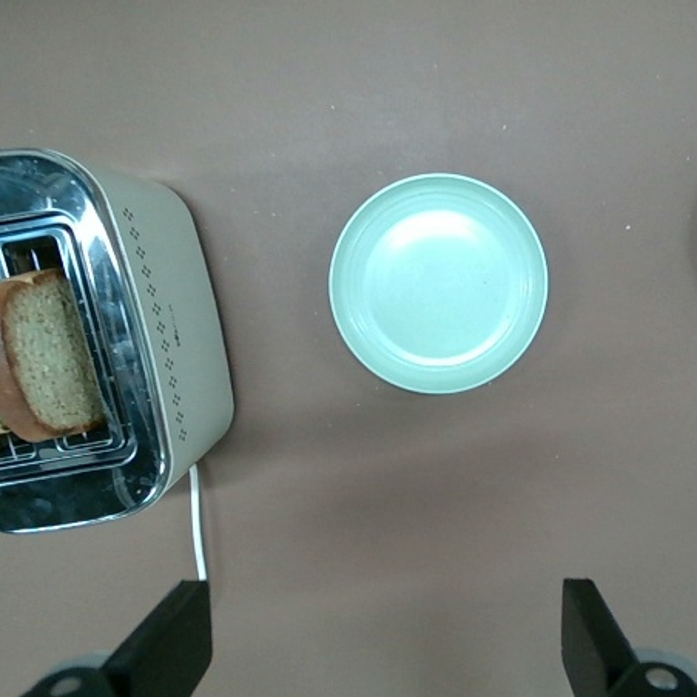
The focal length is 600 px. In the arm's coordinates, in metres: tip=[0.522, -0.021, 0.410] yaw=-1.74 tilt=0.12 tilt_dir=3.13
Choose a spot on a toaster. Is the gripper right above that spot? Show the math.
Toaster: pixel (17, 212)
Where the gripper would land: (406, 343)
Offset right in the picture ≈ -0.234 m
Offset up in the picture ≈ 0.118 m
Picture right, in the arm's axes = (cos(yaw), sin(yaw)) = (cos(-1.74), sin(-1.74)) = (-0.168, -0.986)
Picture up, in the arm's axes = (-sin(yaw), cos(yaw)) = (0.986, -0.168)
Move = offset right * picture right + offset up * picture up = -0.234 * (-0.168, -0.986) + 0.118 * (0.986, -0.168) = (0.156, 0.211) m
Goal = tip + move = (0.522, -0.021) + (0.156, 0.211) = (0.678, 0.190) m
Length of the move = sqrt(0.156^2 + 0.211^2) = 0.262 m
Lined up (within 0.02 m)? 0.262 >= 0.02, so no
